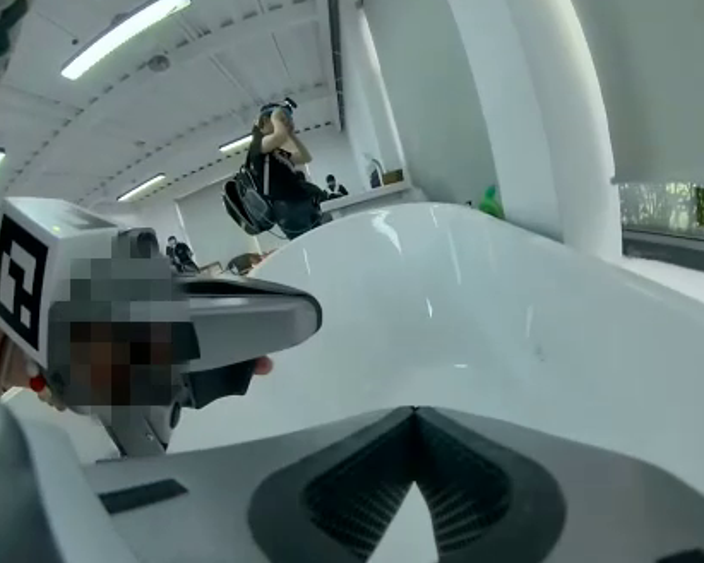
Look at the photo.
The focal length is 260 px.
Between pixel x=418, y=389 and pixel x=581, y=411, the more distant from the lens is pixel x=418, y=389.
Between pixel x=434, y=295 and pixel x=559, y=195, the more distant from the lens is pixel x=434, y=295.
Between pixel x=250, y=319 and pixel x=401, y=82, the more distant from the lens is pixel x=401, y=82.
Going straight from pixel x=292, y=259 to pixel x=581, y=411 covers 805mm.
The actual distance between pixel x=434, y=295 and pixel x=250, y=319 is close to 707mm.
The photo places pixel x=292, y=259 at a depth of 818mm.
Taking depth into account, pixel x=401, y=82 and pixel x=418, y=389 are 1590mm apart.
